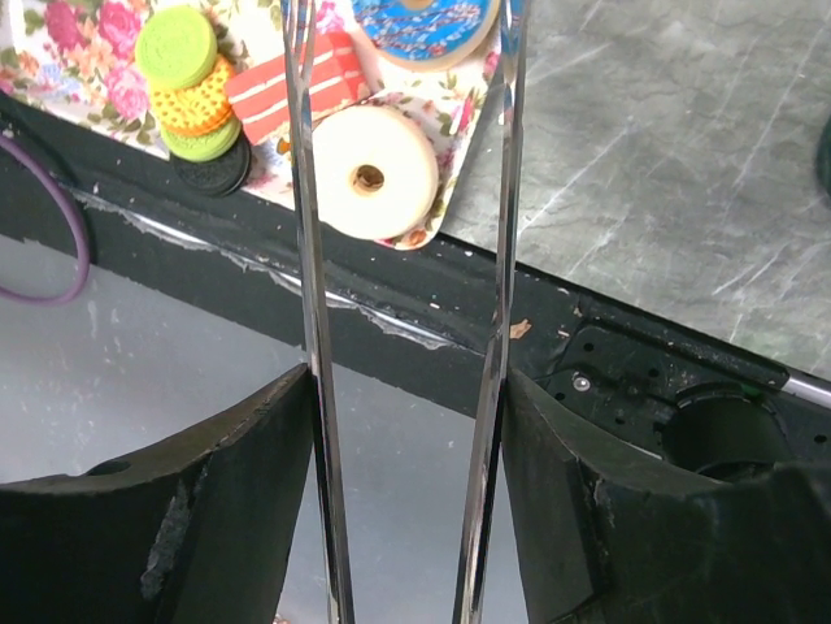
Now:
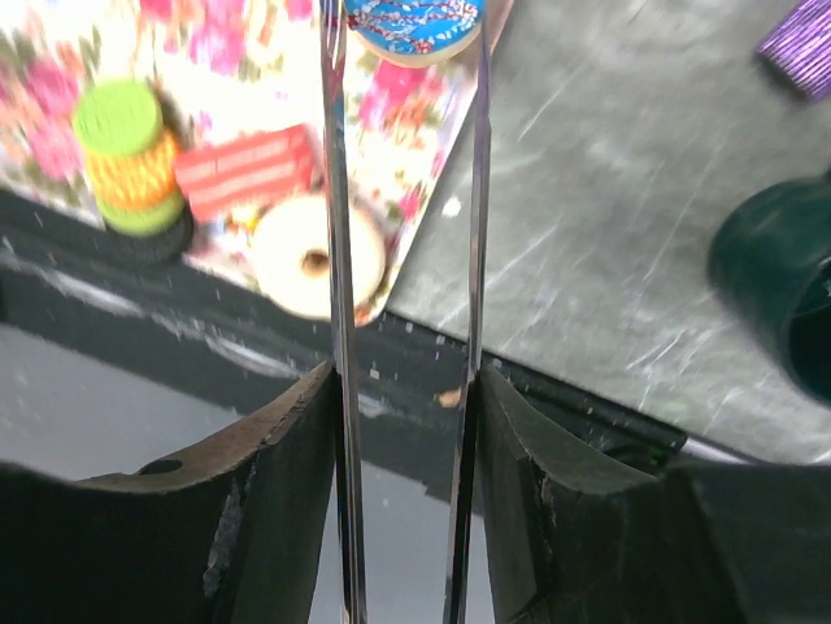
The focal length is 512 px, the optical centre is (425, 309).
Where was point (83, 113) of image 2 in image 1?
[144, 44]
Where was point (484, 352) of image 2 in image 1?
[550, 279]
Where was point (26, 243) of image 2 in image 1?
[110, 187]
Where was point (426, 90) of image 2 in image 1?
out of view
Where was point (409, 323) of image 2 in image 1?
[469, 247]
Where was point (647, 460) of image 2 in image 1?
[738, 398]
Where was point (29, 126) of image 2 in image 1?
[104, 69]
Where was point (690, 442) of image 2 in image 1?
[793, 380]
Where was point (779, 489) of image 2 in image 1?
on the gripper
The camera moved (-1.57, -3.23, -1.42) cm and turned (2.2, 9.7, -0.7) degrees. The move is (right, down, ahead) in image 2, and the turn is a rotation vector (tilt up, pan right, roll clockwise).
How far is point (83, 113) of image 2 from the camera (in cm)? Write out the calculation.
Match in image 1: (144, 44)
Lens distortion: small
Without the rotation = (144, 44) rotated by (-2.2, -9.7, 0.7) degrees = (30, 35)
Shift in y = 35 - 113 = -78 px
Pixels from centre = 35 - 309 = -274 px
Depth = (focal length * move down - pixels from centre * move ahead) / shift = (512 * (-3.23) - (-274) * (-1.42)) / (-78) = (-1653.76 - 389.08) / (-78) = -2042.84 / (-78) = 26.2 cm
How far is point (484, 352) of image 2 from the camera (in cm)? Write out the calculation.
Match in image 1: (550, 279)
Lens distortion: small
Without the rotation = (550, 279) rotated by (-2.2, -9.7, 0.7) degrees = (461, 300)
Shift in y = 300 - 352 = -52 px
Pixels from centre = 300 - 309 = -9 px
Depth = (focal length * move down - pixels from centre * move ahead) / shift = (512 * (-3.23) - (-9) * (-1.42)) / (-52) = (-1653.76 - 12.78) / (-52) = -1666.54 / (-52) = 32.0 cm
